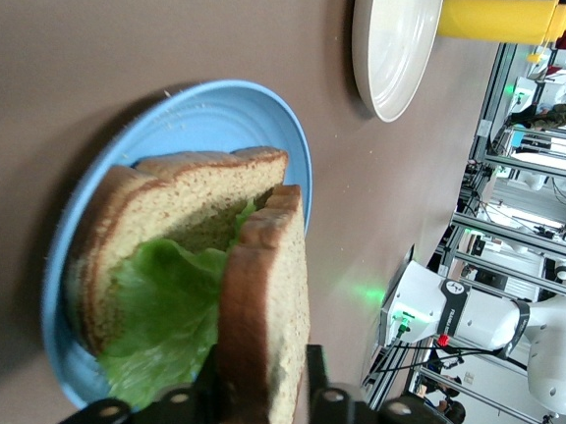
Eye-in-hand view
At what distance from the camera does the spot at (357,16) appear? Answer in mm. Number only. Answer: 310
At what distance from the camera does the spot at (126,319) appear? Answer in mm. Number only. Answer: 180
At what distance from the camera does the spot at (361,175) appear? Answer in mm. Number only. Answer: 460
At what distance from the camera does the spot at (107,314) appear? Answer in mm. Number only. Answer: 172
